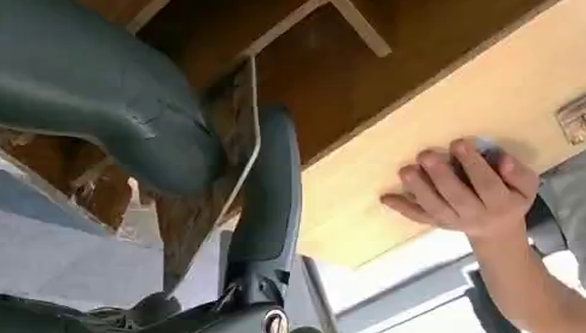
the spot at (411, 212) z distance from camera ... 0.54 metres.
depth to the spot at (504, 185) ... 0.52 metres.
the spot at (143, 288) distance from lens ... 2.31 metres.
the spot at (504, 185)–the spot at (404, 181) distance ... 0.09 metres.
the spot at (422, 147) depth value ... 0.48 metres.
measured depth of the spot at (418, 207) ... 0.54 metres.
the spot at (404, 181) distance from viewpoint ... 0.51 metres.
